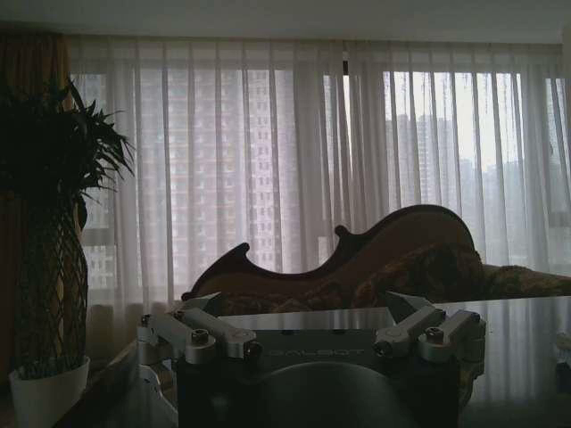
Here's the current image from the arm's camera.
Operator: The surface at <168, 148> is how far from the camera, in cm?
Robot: Estimated at 246.3 cm.
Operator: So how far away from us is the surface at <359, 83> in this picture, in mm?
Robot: About 2657 mm.
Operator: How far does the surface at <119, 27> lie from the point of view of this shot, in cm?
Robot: Roughly 221.0 cm.
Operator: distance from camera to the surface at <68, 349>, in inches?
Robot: I'd estimate 69.2 in.
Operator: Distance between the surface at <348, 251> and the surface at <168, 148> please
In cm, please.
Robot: I'd say 144.1 cm.
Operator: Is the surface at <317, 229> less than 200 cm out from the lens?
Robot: nope
